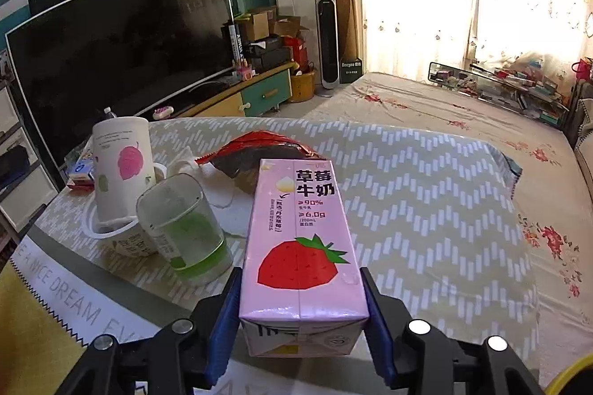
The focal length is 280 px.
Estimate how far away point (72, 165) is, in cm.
95.3
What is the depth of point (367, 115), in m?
1.482
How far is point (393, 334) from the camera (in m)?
0.075
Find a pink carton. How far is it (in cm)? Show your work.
Position in the image: (300, 246)
Edges: (245, 257), (355, 260)
Span in the image = √((355 - 245)² + (260 - 257)²) = 110 px
Physical span ≈ 4.6 cm
Depth = focal length × physical span / span in the image = 280 × 4.6 / 110 = 11.7 cm
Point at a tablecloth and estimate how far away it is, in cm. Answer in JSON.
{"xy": [414, 201], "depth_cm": 22.4}
